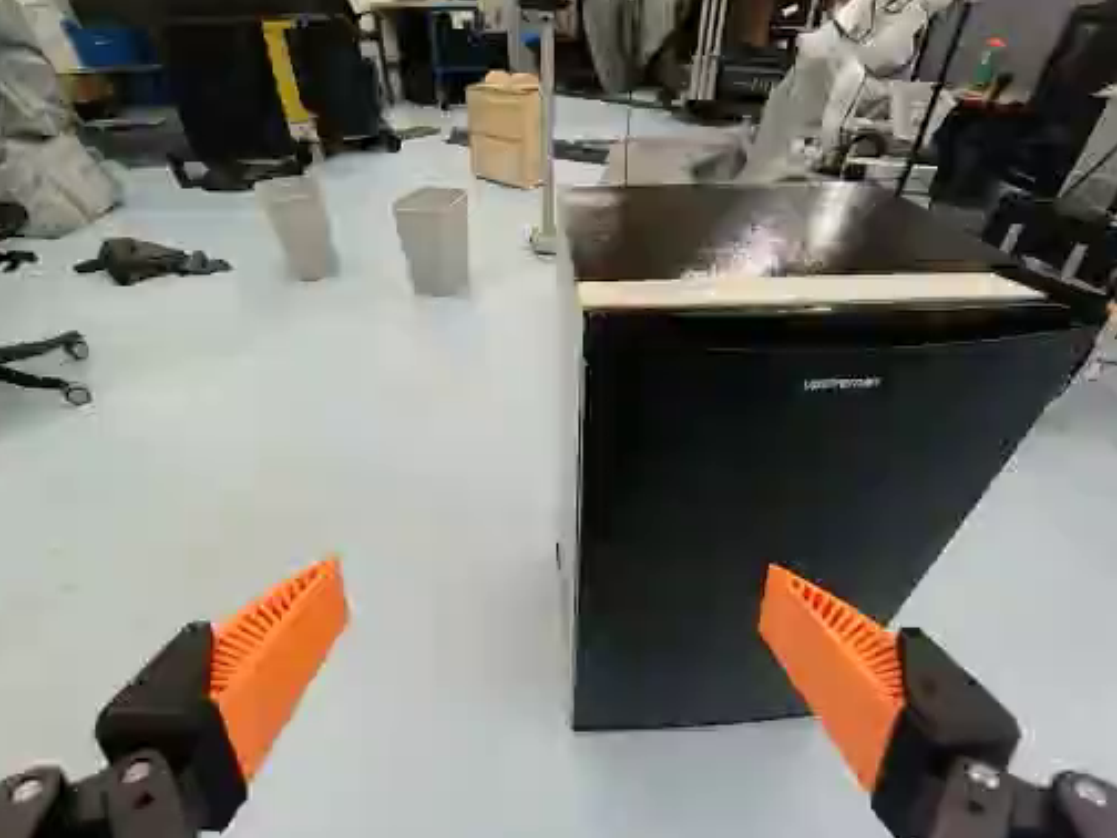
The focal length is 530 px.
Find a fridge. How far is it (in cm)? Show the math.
Location: (783, 526)
Edges: (568, 456), (1009, 456)
Size in pixels = 1009 - 568 = 441 px
Actual size ~ 47.2 cm
Depth = focal length * actual size / size in pixels = 530 * 47.2 / 441 = 56.7 cm
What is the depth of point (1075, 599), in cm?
115.2
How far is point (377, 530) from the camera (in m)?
1.28
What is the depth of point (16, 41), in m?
2.67
